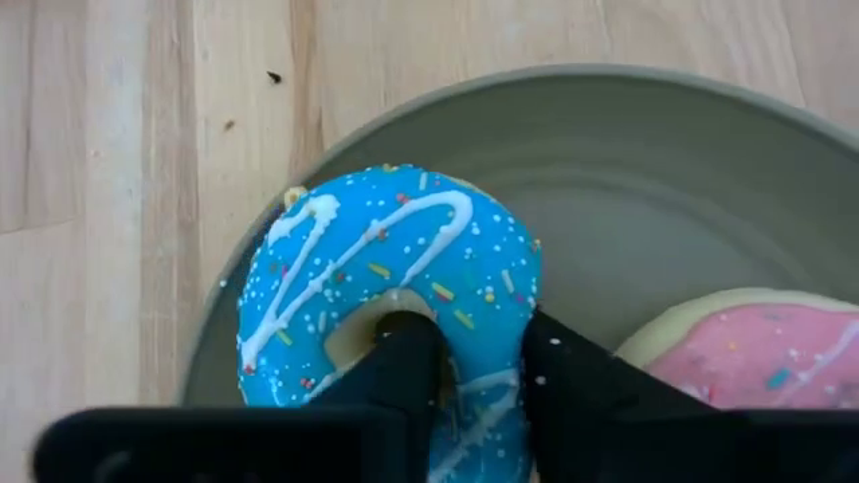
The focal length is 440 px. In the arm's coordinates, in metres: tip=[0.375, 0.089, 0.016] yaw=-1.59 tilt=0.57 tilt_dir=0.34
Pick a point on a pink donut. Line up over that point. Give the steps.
Pink donut: at (753, 354)
Spot straight below the gripper: (472, 317)
Error right in the image ≈ 0.058 m
Error up in the image ≈ -0.008 m
Image right, in the arm's axes = (cos(yaw), sin(yaw)) = (cos(-1.59), sin(-1.59)) = (-0.019, -1.000)
Image up, in the arm's axes = (-sin(yaw), cos(yaw)) = (1.000, -0.019)
Move = error right × image right + error up × image up = 0.058 × (-0.019, -1.000) + (-0.008) × (1.000, -0.019) = (-0.009, -0.058) m
New position = tip + move = (0.375, 0.089) + (-0.009, -0.058) = (0.366, 0.031) m
Length of the move = √((-0.009)² + (-0.058)²) = 0.059 m
Already lined up (within 0.02 m)? 0.059 ≥ 0.02, so no
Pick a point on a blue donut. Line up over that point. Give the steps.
Blue donut: at (385, 283)
Spot straight below the gripper: (472, 317)
Error right in the image ≈ -0.013 m
Error up in the image ≈ 0.006 m
Image right, in the arm's axes = (cos(yaw), sin(yaw)) = (cos(-1.59), sin(-1.59)) = (-0.019, -1.000)
Image up, in the arm's axes = (-sin(yaw), cos(yaw)) = (1.000, -0.019)
Move = error right × image right + error up × image up = -0.013 × (-0.019, -1.000) + 0.006 × (1.000, -0.019) = (0.006, 0.013) m
New position = tip + move = (0.375, 0.089) + (0.006, 0.013) = (0.381, 0.102) m
Length of the move = √(0.006² + 0.013²) = 0.014 m
Already lined up (within 0.02 m)? 0.014 < 0.02, so yes
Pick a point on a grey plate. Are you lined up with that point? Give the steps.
Grey plate: at (644, 175)
Spot straight below the gripper: (472, 317)
Error right in the image ≈ 0.045 m
Error up in the image ≈ 0.036 m
Image right, in the arm's axes = (cos(yaw), sin(yaw)) = (cos(-1.59), sin(-1.59)) = (-0.019, -1.000)
Image up, in the arm's axes = (-sin(yaw), cos(yaw)) = (1.000, -0.019)
Move = error right × image right + error up × image up = 0.045 × (-0.019, -1.000) + 0.036 × (1.000, -0.019) = (0.035, -0.046) m
New position = tip + move = (0.375, 0.089) + (0.035, -0.046) = (0.410, 0.043) m
Length of the move = √(0.035² + (-0.046)²) = 0.058 m
Lined up (within 0.02 m)? 0.058 ≥ 0.02, so no
